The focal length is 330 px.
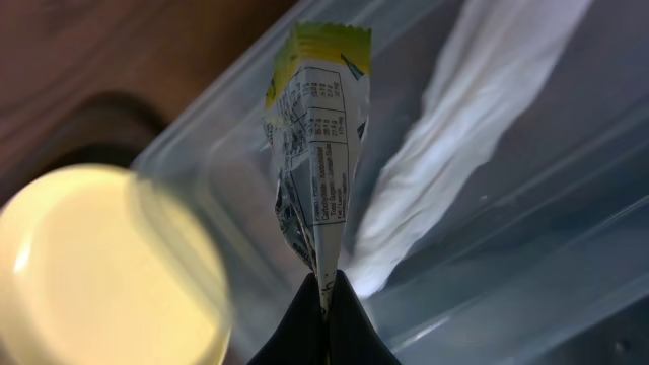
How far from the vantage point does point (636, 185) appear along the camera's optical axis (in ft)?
0.608

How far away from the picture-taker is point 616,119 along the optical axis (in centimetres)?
18.2

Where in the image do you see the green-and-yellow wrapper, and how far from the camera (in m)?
[315,152], 0.082 m

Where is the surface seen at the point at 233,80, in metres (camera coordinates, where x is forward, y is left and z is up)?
(0.213, 0.057, 0.065)

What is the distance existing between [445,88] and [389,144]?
46mm

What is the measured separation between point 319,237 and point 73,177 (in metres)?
0.215

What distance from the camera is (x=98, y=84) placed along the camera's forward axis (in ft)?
0.746

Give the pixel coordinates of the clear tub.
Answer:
(549, 265)

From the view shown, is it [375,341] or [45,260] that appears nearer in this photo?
[375,341]

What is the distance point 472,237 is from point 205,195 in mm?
174

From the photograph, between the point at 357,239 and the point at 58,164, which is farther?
the point at 58,164

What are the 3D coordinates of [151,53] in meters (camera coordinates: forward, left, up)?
(0.219, 0.114, 0.086)

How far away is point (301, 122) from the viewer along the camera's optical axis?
0.277 ft

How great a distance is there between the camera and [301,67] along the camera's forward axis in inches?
3.35

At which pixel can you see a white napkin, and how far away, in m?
[477,121], 0.173 m

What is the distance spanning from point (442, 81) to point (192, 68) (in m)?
0.157

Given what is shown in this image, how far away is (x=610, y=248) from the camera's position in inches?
7.53

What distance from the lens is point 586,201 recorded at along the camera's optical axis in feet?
0.623

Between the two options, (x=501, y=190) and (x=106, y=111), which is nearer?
(x=501, y=190)

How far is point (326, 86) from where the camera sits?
86 mm
